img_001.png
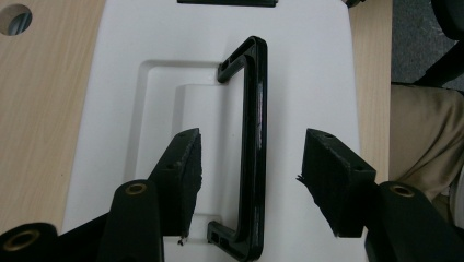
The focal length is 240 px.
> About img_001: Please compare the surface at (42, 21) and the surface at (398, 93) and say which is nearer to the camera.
The surface at (42, 21)
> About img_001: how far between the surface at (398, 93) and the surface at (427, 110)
4.9 cm
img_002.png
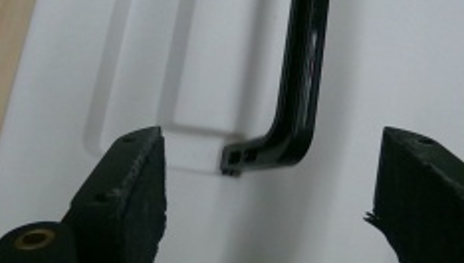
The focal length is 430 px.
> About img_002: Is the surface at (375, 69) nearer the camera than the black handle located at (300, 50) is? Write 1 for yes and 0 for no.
0
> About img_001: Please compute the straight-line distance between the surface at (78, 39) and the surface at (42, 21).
6.2 cm
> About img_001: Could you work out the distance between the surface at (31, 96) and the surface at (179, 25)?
25.7 cm
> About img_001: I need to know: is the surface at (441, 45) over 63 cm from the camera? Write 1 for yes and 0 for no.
1
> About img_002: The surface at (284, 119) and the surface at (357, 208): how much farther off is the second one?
3.0 cm
